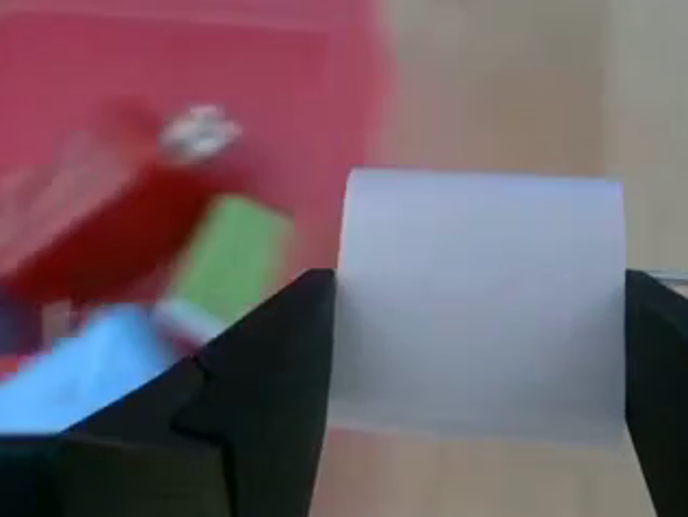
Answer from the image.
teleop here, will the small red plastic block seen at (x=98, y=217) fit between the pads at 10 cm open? Yes.
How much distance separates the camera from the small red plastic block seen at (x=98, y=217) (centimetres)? 19.0
